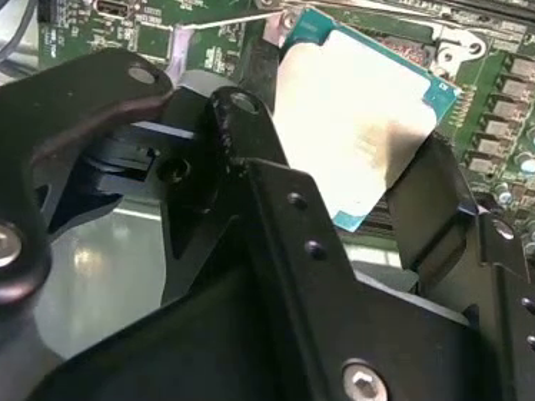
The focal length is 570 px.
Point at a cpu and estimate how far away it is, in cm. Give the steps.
Pixel: (358, 119)
Endpoints: (279, 65), (406, 164)
Size in the image = sqrt((406 - 279)^2 + (164 - 65)^2) = 161 px
True size ≈ 4.3 cm
Distance from the camera = focal length * true size / size in the image = 570 * 4.3 / 161 = 15.2 cm
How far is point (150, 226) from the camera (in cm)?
28.6
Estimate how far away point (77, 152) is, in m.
0.088
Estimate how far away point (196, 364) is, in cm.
6.4
